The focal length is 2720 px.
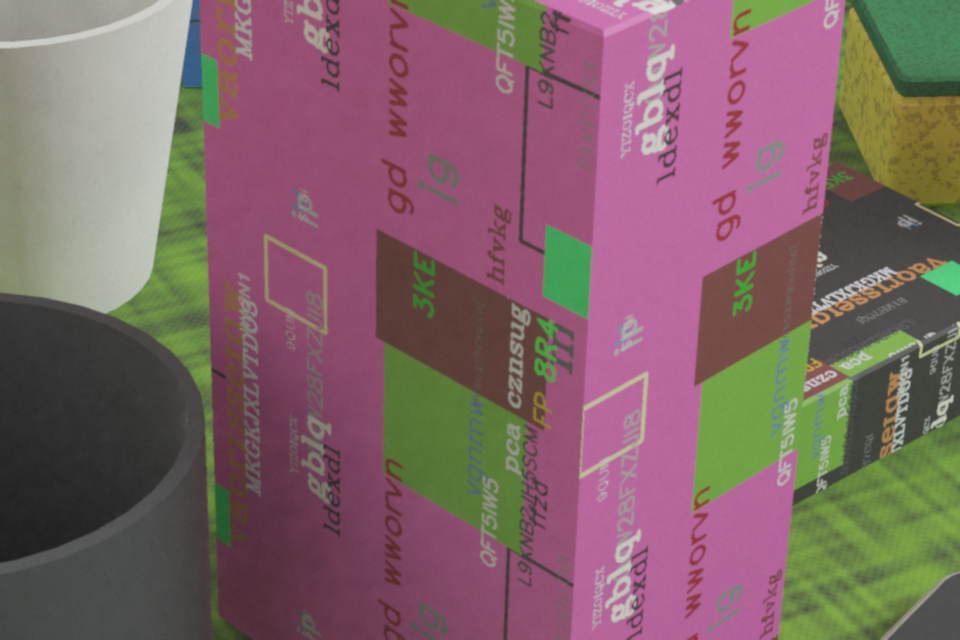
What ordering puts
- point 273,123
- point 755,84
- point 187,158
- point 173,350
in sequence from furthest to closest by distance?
point 187,158 → point 173,350 → point 273,123 → point 755,84

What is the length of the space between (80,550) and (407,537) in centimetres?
8.2

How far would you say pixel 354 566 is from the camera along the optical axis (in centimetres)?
52.5

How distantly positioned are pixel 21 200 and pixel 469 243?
0.664 feet

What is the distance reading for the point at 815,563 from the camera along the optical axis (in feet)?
1.94

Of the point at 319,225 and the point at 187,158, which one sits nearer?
the point at 319,225

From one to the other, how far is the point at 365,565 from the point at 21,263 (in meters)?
0.17

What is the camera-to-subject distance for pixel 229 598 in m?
0.56

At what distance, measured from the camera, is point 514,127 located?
0.45 metres

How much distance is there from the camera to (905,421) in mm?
624

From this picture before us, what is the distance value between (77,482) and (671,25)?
0.540 feet

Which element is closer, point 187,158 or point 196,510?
point 196,510

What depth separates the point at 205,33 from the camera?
0.50m

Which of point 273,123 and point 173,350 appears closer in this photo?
point 273,123

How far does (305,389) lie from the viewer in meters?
0.52

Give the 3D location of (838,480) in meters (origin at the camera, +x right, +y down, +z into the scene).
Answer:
(0.081, 0.036, 0.615)

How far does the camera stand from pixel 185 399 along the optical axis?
484 millimetres

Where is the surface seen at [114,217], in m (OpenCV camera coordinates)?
(-0.088, -0.025, 0.653)

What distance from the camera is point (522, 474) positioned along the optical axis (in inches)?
18.79

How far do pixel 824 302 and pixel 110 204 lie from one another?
171mm

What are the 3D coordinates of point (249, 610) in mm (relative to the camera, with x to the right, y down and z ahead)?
(-47, 60, 558)

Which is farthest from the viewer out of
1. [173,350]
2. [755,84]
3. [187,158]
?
[187,158]

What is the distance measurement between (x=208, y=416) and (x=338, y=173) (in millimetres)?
162
